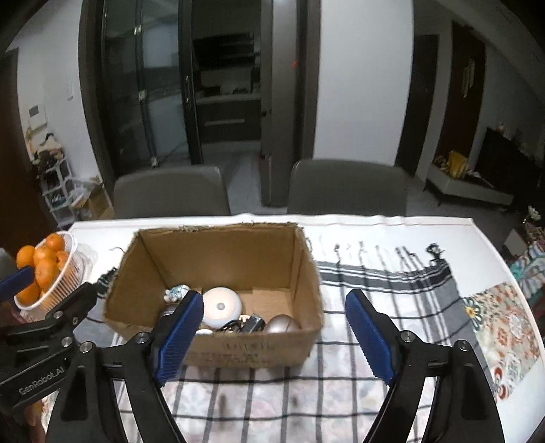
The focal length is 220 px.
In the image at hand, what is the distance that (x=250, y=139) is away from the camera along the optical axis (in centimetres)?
312.2

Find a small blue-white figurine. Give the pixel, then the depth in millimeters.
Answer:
(177, 292), 322 millimeters

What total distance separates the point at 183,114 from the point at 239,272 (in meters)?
1.275

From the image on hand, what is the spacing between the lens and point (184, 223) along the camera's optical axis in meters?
0.529

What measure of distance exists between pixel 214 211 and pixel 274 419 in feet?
1.578

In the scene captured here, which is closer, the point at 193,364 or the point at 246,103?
the point at 193,364

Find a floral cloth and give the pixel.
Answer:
[506, 330]

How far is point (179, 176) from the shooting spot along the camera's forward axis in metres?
0.535

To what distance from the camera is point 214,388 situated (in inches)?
9.16

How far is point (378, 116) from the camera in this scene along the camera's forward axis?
1120mm

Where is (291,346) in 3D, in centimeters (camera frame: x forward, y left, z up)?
(19.1, -1.8, -12.4)

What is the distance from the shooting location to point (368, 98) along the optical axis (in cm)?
105.2

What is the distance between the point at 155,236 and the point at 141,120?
1372 millimetres

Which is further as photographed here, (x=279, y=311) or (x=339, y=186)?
(x=339, y=186)

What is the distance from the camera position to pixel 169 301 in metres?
0.330

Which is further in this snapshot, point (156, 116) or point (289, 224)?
point (156, 116)

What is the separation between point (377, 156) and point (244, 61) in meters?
2.585

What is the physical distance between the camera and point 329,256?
1.442 ft

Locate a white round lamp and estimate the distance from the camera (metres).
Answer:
(221, 305), 0.306 metres

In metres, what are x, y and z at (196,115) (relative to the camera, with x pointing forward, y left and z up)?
(1.220, 0.482, 0.688)
